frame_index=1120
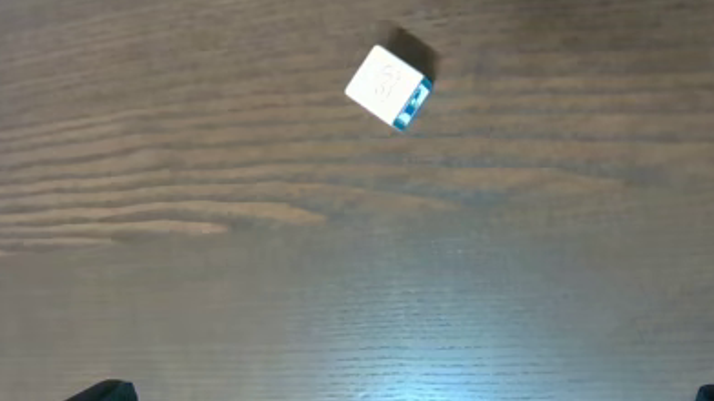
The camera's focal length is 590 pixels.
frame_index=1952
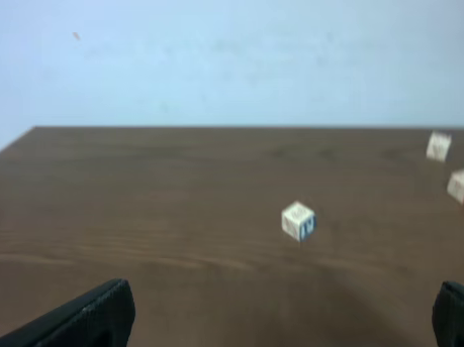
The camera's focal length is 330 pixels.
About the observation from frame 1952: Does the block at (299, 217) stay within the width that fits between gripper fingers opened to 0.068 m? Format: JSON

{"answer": true}

